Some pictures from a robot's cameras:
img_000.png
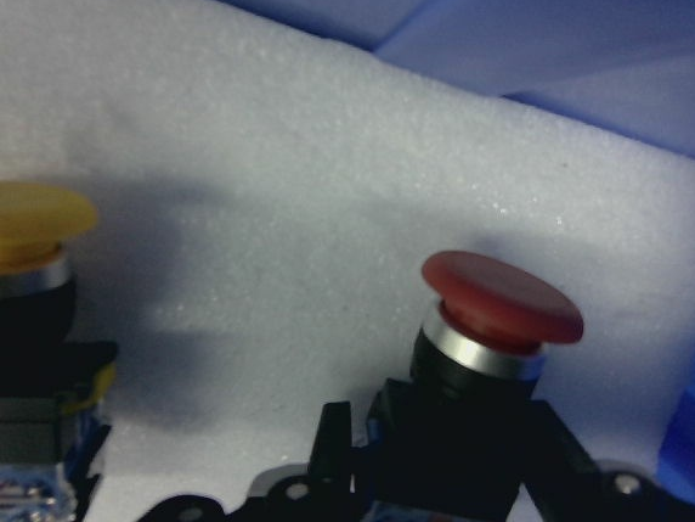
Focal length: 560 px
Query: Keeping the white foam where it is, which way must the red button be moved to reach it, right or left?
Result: Left
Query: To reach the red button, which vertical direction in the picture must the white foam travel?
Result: Down
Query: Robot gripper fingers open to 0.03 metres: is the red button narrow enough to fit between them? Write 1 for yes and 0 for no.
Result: 0
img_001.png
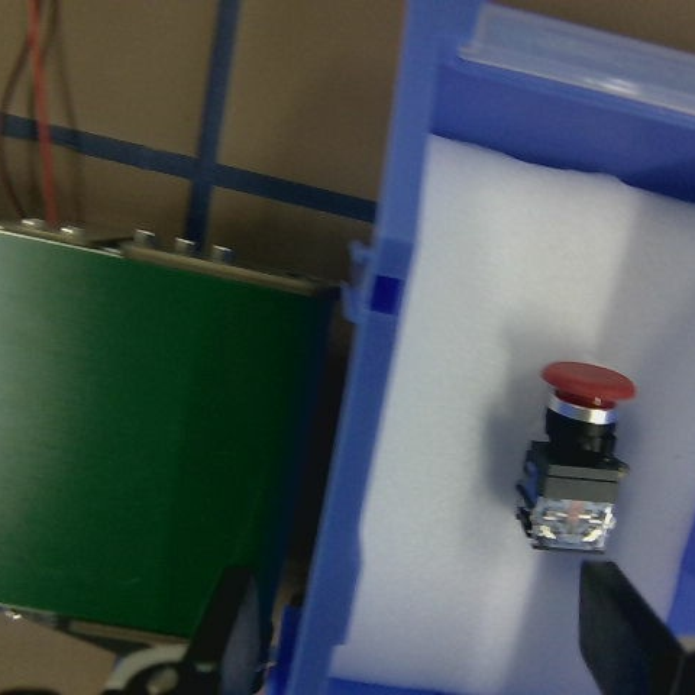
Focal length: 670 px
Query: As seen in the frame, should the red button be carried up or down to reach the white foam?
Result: Up
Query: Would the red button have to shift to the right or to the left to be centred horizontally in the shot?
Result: Left
